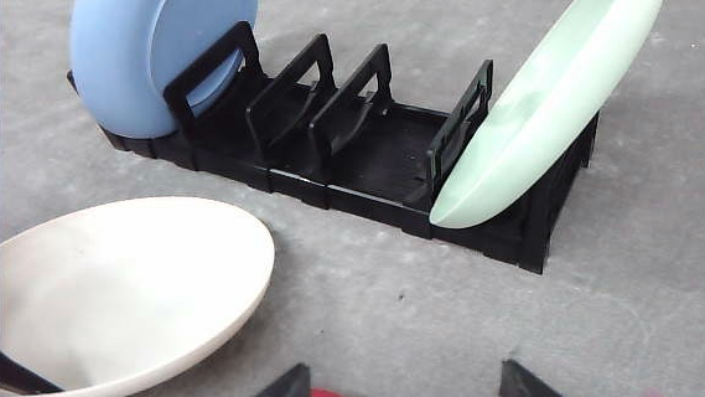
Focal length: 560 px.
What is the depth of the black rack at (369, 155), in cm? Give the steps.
Real span ~ 12.3 cm
Edge pixels: (328, 208), (376, 47)
Span in the image = sqrt((376 - 328)**2 + (208 - 47)**2) = 168 px
Distance from the camera = focal length * real span / span in the image = 560 * 12.3 / 168 = 41.0 cm
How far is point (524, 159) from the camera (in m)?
0.258
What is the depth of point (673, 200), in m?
0.386
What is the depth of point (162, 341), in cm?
35.8
